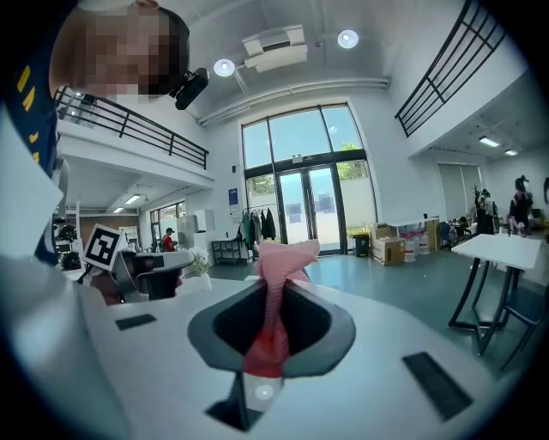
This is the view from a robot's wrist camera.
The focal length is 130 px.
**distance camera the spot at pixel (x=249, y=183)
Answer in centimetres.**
383.8cm.

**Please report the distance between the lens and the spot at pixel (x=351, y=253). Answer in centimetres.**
312.0cm.

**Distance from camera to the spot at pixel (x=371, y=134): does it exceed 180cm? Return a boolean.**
True

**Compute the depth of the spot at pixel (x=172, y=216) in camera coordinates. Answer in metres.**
4.459m.

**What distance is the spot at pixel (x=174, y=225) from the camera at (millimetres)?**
4427mm.

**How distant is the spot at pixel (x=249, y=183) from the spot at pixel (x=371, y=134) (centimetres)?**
385.6cm.

